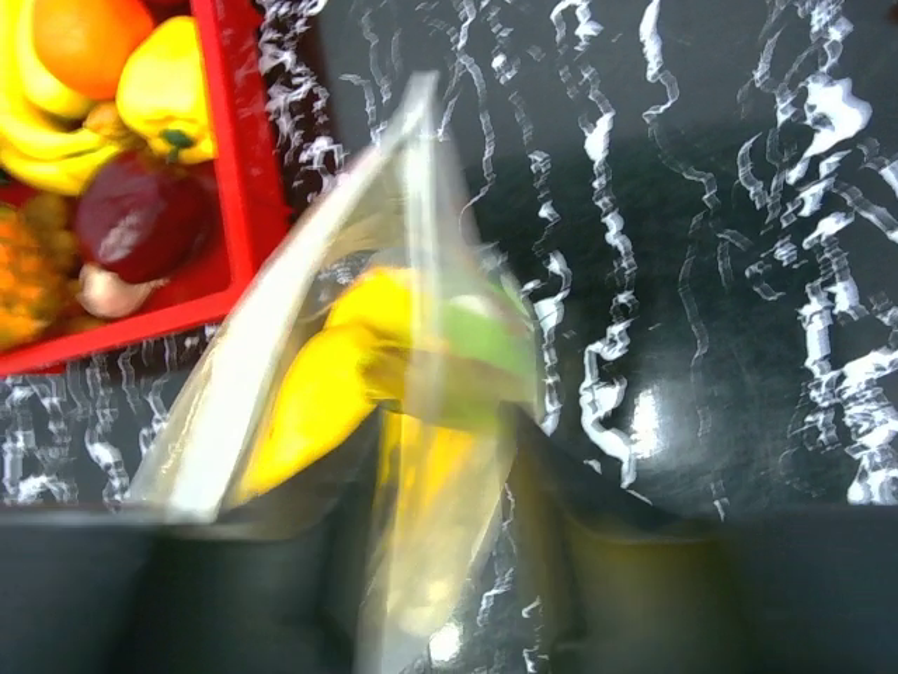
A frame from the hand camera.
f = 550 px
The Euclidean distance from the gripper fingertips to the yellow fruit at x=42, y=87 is 0.417 m.
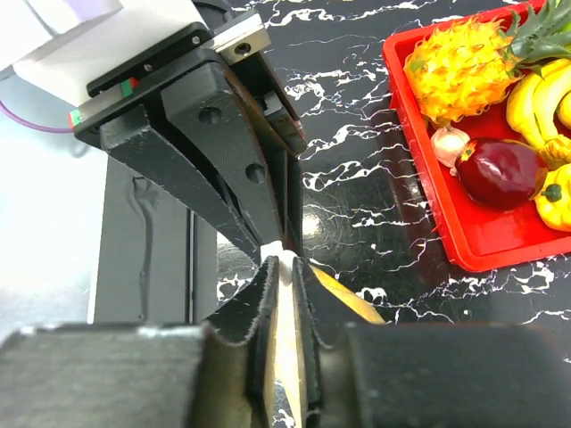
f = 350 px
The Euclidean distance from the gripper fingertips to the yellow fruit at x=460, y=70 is 0.312 m.
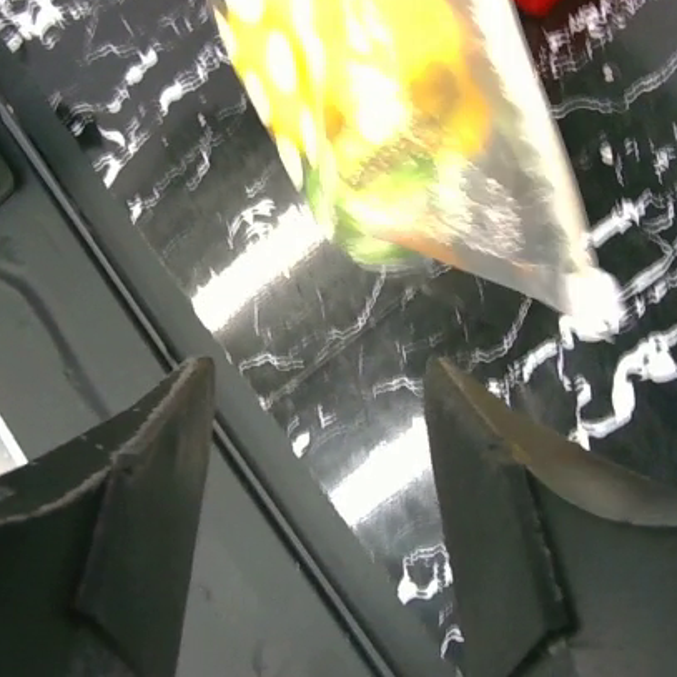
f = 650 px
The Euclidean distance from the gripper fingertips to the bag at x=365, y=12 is 0.132 m.
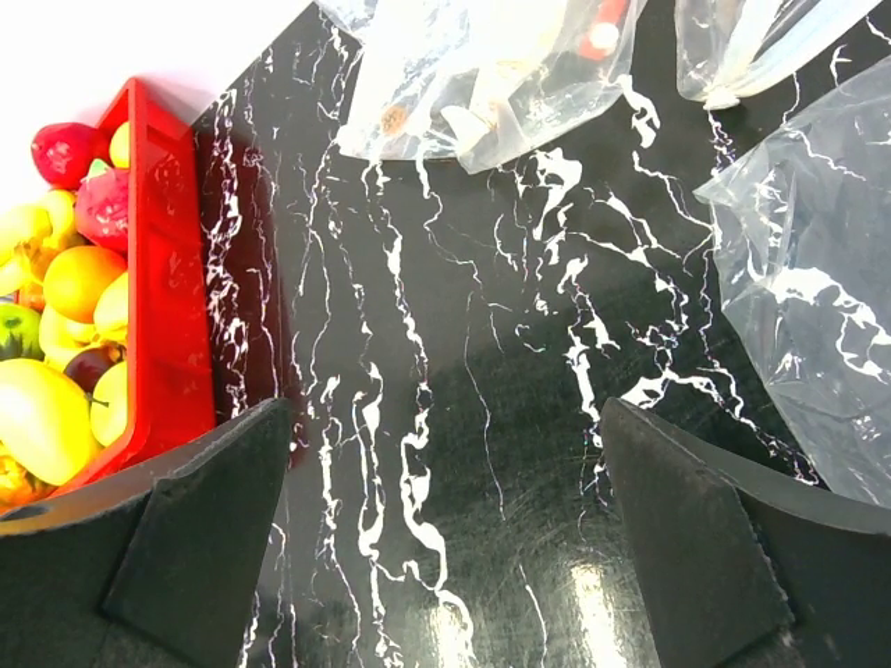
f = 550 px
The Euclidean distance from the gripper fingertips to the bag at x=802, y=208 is 0.187 m.
